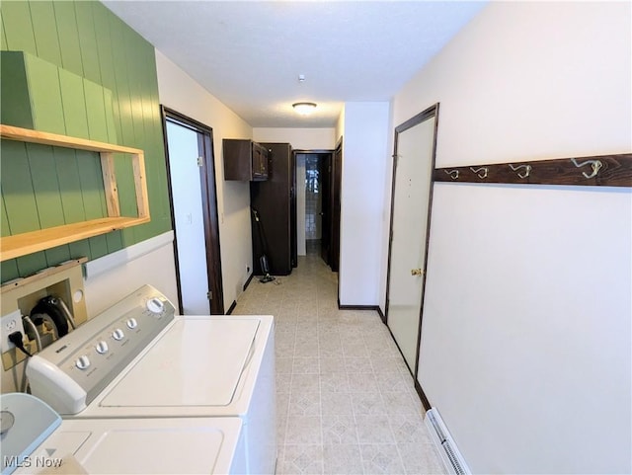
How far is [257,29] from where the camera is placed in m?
1.49

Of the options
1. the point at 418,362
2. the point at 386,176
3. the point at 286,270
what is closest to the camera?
the point at 418,362

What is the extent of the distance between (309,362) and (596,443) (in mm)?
1941

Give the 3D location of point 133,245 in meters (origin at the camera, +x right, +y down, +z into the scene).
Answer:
(-0.98, 0.04, 1.53)

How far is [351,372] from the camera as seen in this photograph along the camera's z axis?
2355mm

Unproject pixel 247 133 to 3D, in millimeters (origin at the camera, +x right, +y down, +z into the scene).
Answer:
(-1024, -1547, 4258)

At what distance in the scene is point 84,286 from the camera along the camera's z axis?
120cm

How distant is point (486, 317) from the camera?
4.26 feet

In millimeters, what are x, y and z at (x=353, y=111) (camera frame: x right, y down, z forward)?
(391, -1335, 3014)

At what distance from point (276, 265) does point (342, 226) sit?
1.83 meters

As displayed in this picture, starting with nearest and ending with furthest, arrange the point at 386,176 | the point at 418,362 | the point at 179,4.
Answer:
1. the point at 179,4
2. the point at 418,362
3. the point at 386,176

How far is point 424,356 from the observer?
204 centimetres

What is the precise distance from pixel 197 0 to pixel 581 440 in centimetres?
212

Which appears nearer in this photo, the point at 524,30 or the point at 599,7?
the point at 599,7

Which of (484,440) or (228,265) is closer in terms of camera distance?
(484,440)

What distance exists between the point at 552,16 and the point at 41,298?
2.00 meters

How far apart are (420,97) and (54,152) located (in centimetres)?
216

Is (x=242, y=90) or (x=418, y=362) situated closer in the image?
(x=418, y=362)

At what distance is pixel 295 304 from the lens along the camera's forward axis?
3623 millimetres

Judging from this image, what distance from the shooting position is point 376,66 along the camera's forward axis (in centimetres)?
202

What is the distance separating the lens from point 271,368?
1.36 metres

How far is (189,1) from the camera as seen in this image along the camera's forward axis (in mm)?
1248

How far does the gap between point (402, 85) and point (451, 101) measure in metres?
0.95
